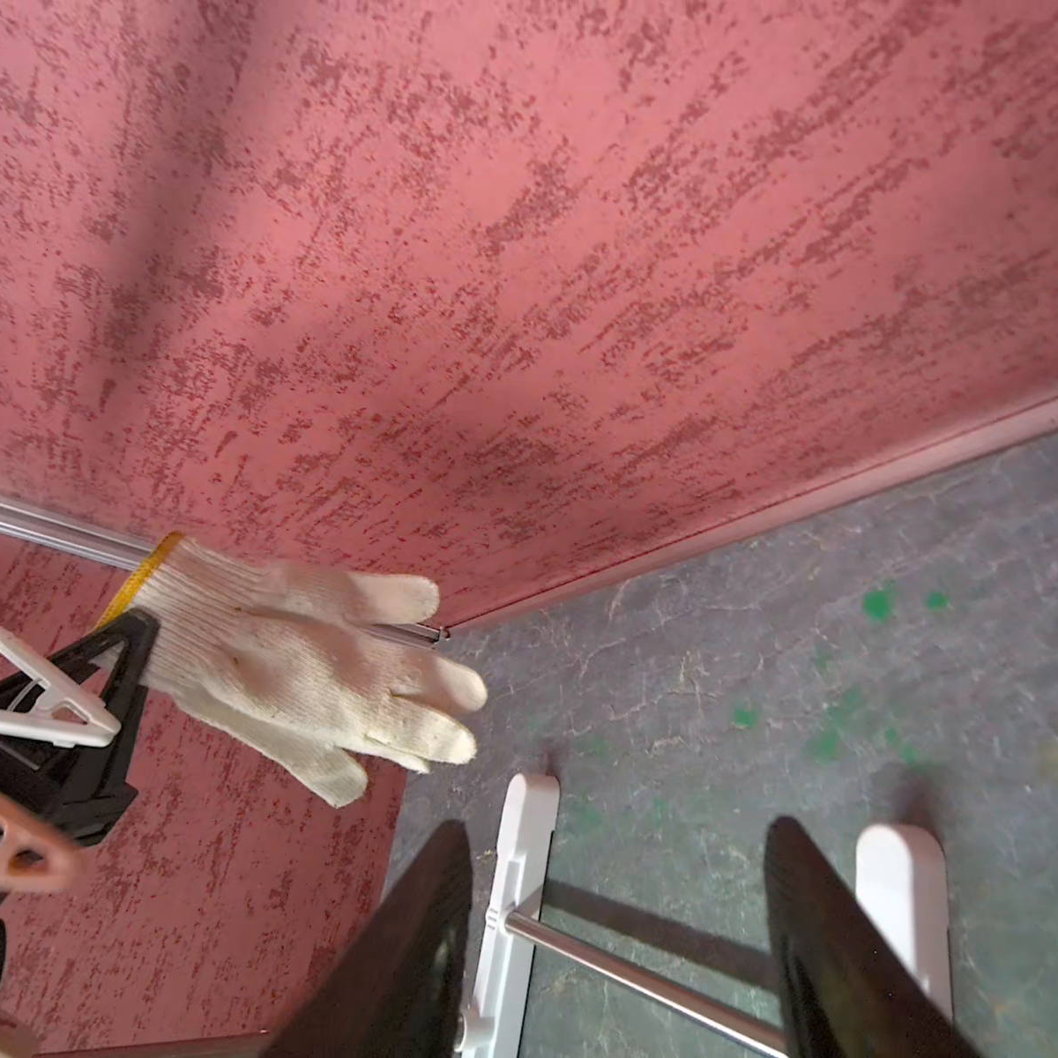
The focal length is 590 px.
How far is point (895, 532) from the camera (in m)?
0.439
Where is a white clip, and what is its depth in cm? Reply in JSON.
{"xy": [62, 703], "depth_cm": 26.8}
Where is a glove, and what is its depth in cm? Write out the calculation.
Location: (267, 659)
Edges: (155, 549), (474, 752)
Size in the image = √((474 - 155)² + (752 - 549)²) = 378 px
True size ≈ 20.2 cm
Depth = focal length × true size / size in the image = 590 × 20.2 / 378 = 31.5 cm
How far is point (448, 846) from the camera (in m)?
0.092
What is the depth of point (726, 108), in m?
0.259
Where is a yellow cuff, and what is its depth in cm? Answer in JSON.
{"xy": [156, 556], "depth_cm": 31.4}
